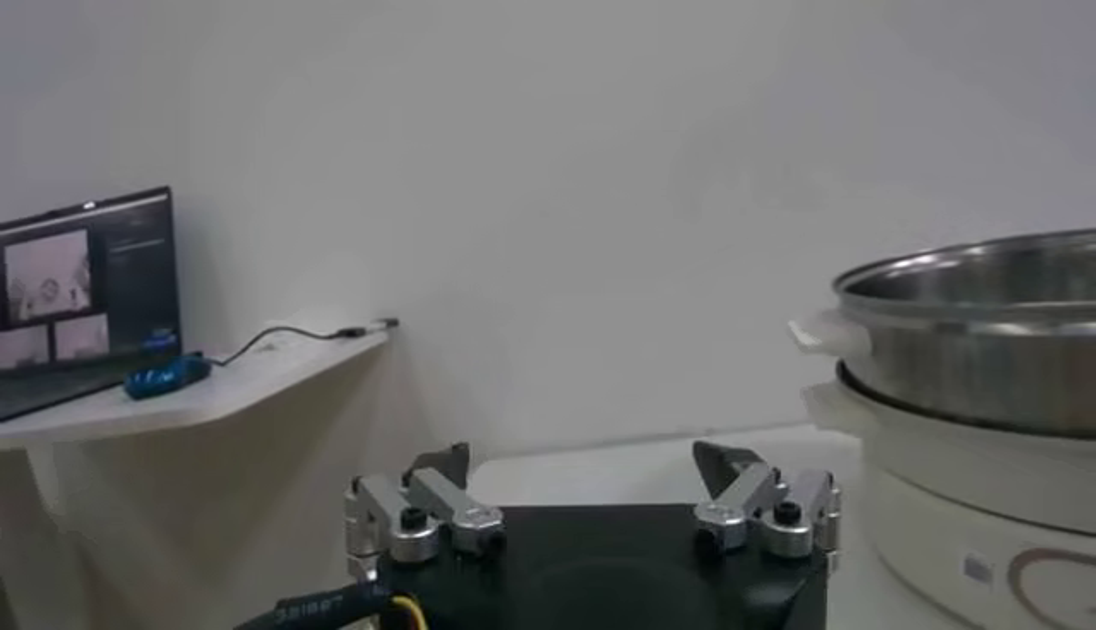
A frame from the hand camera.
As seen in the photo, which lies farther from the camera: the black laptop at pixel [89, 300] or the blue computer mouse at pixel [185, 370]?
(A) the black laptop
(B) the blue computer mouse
(A)
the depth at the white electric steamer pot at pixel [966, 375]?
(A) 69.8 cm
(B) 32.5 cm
(B)
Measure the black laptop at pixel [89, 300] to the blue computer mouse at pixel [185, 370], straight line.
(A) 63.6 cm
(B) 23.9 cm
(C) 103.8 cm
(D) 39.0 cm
(D)
